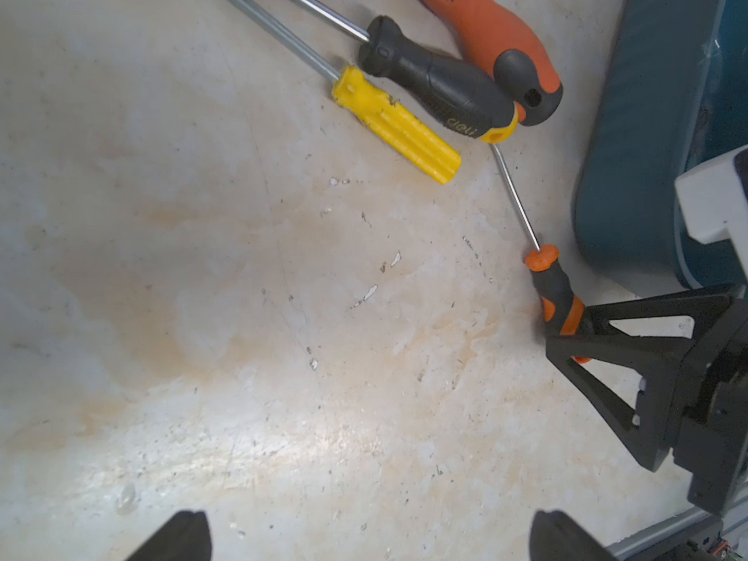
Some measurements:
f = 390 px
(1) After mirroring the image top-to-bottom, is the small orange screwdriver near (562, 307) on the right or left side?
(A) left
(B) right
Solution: (B) right
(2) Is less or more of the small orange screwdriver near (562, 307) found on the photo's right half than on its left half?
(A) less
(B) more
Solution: (B) more
